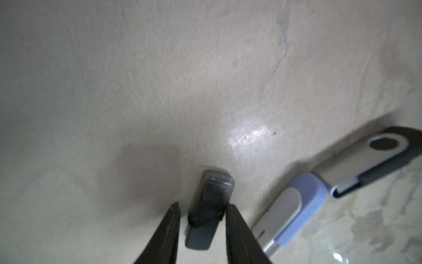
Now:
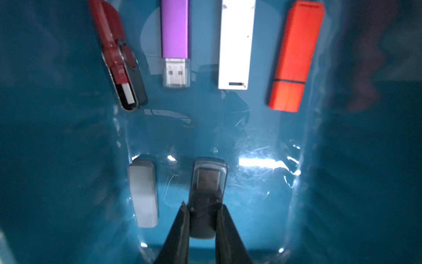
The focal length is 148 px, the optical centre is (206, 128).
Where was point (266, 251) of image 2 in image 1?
out of view
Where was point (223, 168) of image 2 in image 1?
moved
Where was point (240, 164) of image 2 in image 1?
out of view
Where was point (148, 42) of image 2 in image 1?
out of view
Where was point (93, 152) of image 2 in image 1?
out of view
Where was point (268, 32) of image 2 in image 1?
out of view
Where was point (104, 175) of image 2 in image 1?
out of view
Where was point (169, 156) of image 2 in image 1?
out of view
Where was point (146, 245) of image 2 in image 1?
out of view
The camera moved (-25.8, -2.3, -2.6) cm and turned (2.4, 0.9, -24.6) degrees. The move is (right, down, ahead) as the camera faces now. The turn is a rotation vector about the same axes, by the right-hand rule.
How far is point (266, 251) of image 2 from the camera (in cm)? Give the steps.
Same point in image 1: out of view, so can't triangulate
Estimated depth ~ 12.8 cm
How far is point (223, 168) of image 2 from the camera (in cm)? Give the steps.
Same point in image 1: it moved, so can't triangulate
Estimated depth ~ 8.2 cm
